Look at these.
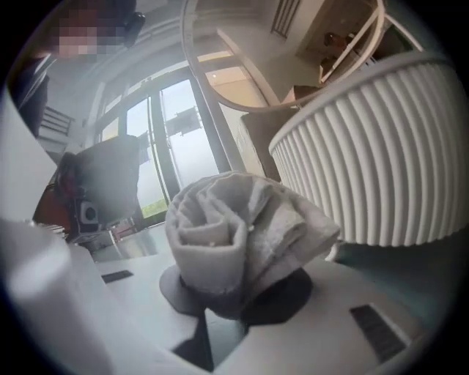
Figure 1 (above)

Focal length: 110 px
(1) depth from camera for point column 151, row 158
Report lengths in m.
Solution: 1.42 metres
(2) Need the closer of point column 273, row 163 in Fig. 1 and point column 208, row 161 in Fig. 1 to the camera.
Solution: point column 273, row 163 in Fig. 1
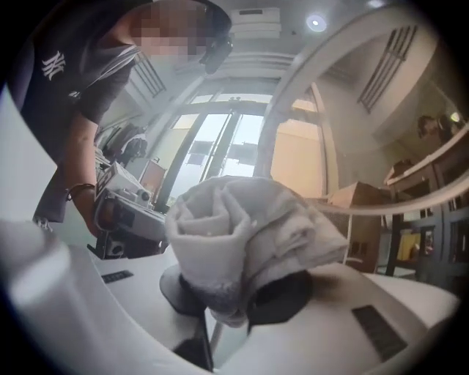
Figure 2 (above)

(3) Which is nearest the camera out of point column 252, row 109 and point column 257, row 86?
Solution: point column 252, row 109
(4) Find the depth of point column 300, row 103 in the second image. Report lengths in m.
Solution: 2.12 metres
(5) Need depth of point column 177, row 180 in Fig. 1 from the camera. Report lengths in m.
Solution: 1.43 metres
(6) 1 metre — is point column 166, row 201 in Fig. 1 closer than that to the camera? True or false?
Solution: false
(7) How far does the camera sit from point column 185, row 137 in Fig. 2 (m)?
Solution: 2.11 metres
